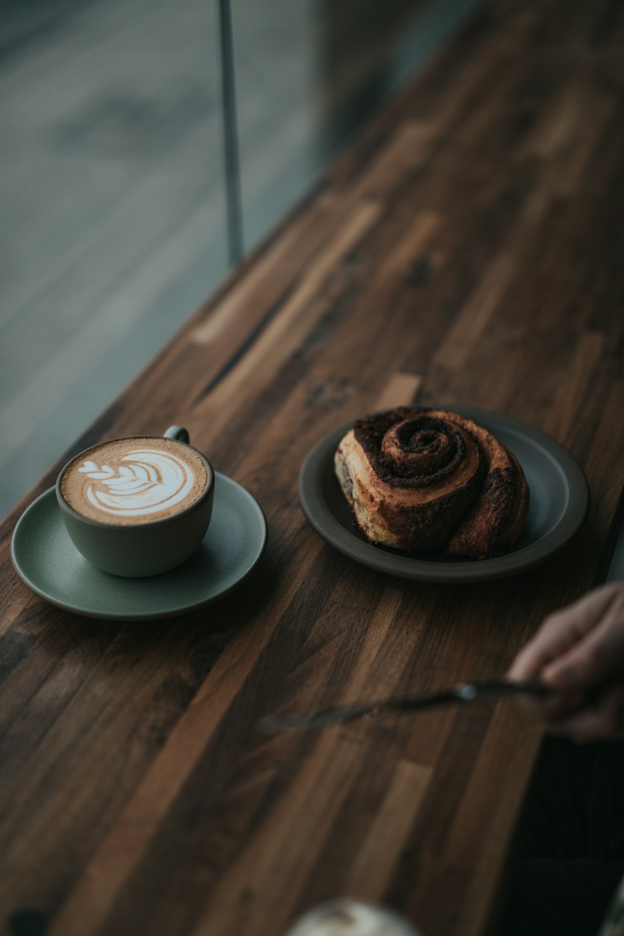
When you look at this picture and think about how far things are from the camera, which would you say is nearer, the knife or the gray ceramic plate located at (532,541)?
The knife
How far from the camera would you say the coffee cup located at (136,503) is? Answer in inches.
About 32.7 inches
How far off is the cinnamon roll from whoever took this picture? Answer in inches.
About 33.7 inches
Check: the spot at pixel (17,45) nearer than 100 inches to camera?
Yep
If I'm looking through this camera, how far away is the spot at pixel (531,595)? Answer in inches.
About 34.4 inches
